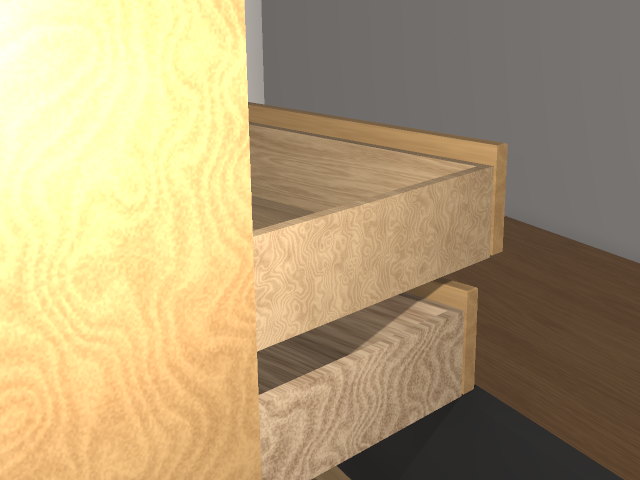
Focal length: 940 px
Give me the depth of pixel column 286, row 33.
5.45 m
Is the gap between the camera and pixel column 487, row 103 smaller than 3 m? Answer yes or no.
no
Along the viewing direction, how far away is pixel column 152, row 125?
0.39 m
Say how far pixel column 525, row 473 is from pixel column 534, row 373.
2.02 m
Where along the depth axis is pixel column 613, row 156, counting from the camera?
3.44 m
For this image, determine the depth of pixel column 392, row 430.
0.60 m
Is pixel column 534, row 373 less than 5 m from the camera? Answer yes or no.
yes
Where along the depth axis is pixel column 525, row 473, counting from the camera?
0.60 m
